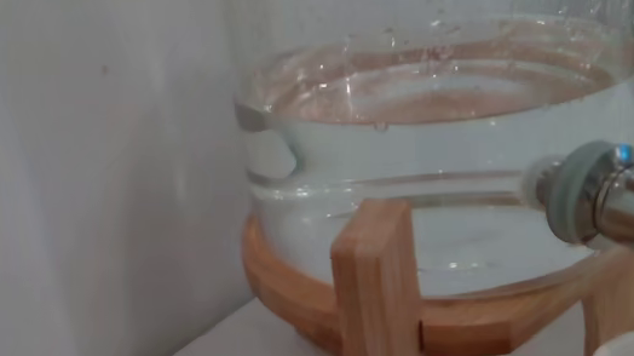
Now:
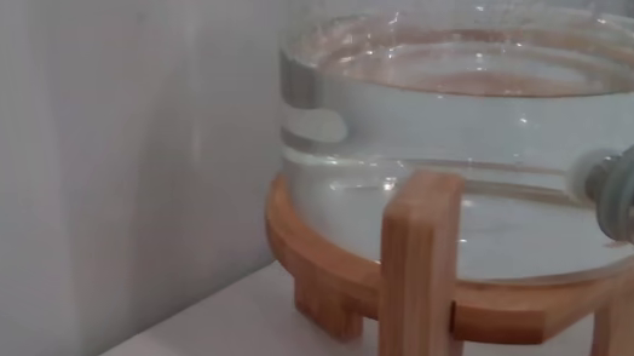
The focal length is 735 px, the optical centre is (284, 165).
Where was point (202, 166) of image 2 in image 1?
[187, 204]
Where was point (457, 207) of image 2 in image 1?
[409, 230]
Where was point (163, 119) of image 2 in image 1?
[141, 164]
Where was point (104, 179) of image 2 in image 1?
[90, 231]
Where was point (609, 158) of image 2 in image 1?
[556, 163]
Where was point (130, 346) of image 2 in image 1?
out of view
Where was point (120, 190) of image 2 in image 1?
[107, 239]
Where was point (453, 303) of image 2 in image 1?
[420, 323]
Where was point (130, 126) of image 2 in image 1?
[108, 176]
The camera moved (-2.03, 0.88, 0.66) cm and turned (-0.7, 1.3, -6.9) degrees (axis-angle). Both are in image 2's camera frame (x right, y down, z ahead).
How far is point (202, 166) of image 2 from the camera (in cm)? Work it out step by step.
Same point in image 1: (187, 204)
Lens distortion: small
Corrected for the turn = (187, 204) rotated by (0.7, -1.3, 6.9) degrees = (167, 182)
Disparity in x = 167 - 202 = -35 px
Pixels from centre = 167 - 284 = -117 px
Depth = (focal length · move right - pixels from centre · move ahead) / disparity = (735 · (-2.03) - (-117) · 0.66) / (-35) = (-1492.05 - (-77.22)) / (-35) = -1414.83 / (-35) = 40.4 cm
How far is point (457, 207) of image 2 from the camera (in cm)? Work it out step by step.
Same point in image 1: (409, 230)
Lens distortion: small
Corrected for the turn = (409, 230) rotated by (0.7, -1.3, 6.9) degrees = (384, 234)
Disparity in x = 384 - 457 = -73 px
Pixels from centre = 384 - 284 = 100 px
Depth = (focal length · move right - pixels from centre · move ahead) / disparity = (735 · (-2.03) - 100 · 0.66) / (-73) = (-1492.05 - 66) / (-73) = -1558.05 / (-73) = 21.3 cm
